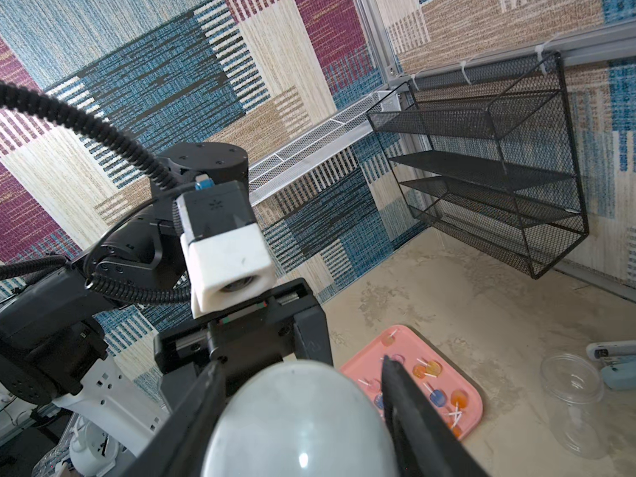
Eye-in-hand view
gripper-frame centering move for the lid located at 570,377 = 30.2 centimetres to the right, 20.7 centimetres down
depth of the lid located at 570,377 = 32.6 centimetres
